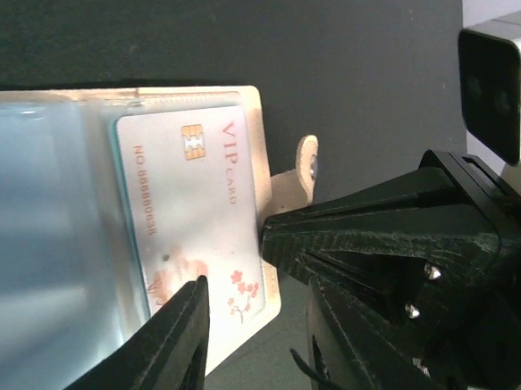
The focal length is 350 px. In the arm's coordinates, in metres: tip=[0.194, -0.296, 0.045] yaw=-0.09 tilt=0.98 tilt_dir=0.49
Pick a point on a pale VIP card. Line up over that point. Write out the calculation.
Pale VIP card: at (185, 158)
Where the gripper would land: (179, 278)
Error right in the image ≈ 0.000 m
Error up in the image ≈ 0.040 m
Image right, in the arm's axes = (cos(yaw), sin(yaw)) = (cos(-0.09), sin(-0.09)) = (0.996, -0.090)
Image up, in the arm's axes = (-sin(yaw), cos(yaw)) = (0.090, 0.996)
Move = error right × image right + error up × image up = 0.000 × (0.996, -0.090) + 0.040 × (0.090, 0.996) = (0.004, 0.040) m
New position = tip + move = (0.194, -0.296) + (0.004, 0.040) = (0.198, -0.256) m
Distance to move = √(0.004² + 0.040²) = 0.040 m
Already lined up (within 0.02 m)? 0.040 ≥ 0.02, so no
